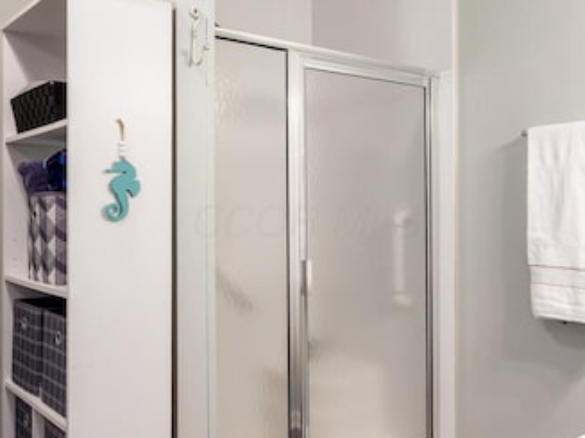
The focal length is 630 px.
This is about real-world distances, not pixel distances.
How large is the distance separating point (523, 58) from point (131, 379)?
1845 mm

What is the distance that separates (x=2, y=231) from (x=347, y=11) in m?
1.90

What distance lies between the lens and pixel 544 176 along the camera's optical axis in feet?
7.31

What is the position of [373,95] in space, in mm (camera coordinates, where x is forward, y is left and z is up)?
(2502, -324, 495)

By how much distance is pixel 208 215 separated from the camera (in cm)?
179

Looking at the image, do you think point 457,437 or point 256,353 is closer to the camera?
point 256,353

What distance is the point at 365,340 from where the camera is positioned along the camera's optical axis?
2.49 metres

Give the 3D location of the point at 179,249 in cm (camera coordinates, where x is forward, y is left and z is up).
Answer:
(175, 31, -8)

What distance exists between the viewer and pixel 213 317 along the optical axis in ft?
5.89

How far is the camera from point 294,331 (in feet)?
7.32

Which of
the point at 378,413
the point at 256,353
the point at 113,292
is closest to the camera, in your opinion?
the point at 113,292

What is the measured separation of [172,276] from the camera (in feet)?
5.74

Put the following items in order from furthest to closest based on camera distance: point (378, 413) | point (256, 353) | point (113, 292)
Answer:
point (378, 413)
point (256, 353)
point (113, 292)

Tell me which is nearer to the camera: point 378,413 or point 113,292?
point 113,292

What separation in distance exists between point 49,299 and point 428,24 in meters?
1.90

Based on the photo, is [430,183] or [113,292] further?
[430,183]

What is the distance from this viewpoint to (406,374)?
261 cm

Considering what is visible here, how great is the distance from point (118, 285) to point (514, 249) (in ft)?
5.09

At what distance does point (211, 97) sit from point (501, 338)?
1524 mm

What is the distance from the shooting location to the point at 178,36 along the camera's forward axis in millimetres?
1745

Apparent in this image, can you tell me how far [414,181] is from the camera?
103 inches

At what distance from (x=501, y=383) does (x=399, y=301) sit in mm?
517

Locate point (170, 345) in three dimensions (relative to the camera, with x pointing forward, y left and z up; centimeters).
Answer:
(174, 34, -35)
